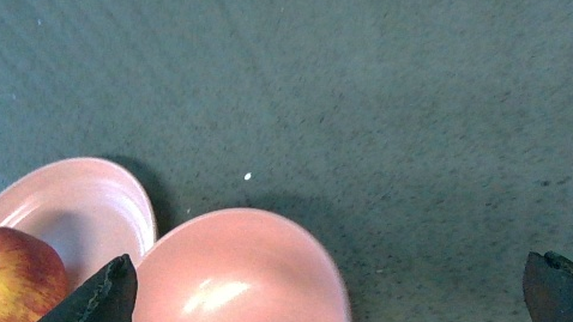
1. How far forward, along the gripper's axis, is the plate located at x=82, y=204 from the tips of the jaws? Round it.
10 inches more.
2. remaining TCP advance to the apple? Round it.
The apple: 6 inches.
3. How far should the fingers shift up or down, in the wrist frame, to be in line with the apple? Round it.
Target offset 6 inches down.
4. Does the plate located at x=82, y=204 sit on the left-hand side of the gripper in this picture?
yes
